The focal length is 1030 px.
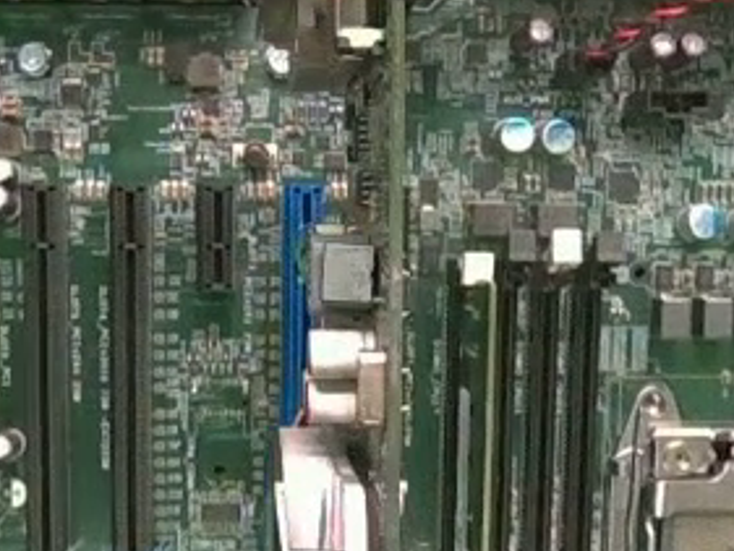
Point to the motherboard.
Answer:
(137, 327)

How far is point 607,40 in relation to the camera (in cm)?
25.3

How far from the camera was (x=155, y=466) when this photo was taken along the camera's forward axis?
24.5cm

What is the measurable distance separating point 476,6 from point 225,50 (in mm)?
60

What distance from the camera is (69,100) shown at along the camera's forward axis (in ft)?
0.777

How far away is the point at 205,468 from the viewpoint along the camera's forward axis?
24.6 centimetres

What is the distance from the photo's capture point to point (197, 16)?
241 mm

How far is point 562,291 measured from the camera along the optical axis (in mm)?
249

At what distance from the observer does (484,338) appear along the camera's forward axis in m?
0.238

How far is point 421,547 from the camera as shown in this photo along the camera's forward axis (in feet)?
0.829

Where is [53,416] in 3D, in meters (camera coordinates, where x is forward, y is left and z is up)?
(0.237, 0.074, -0.033)

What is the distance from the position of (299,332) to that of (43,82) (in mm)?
84

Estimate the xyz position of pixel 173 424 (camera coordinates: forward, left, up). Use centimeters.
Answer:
(24.5, 4.7, -3.6)

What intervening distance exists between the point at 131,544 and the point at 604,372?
12.2cm

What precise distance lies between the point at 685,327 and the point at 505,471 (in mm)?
55
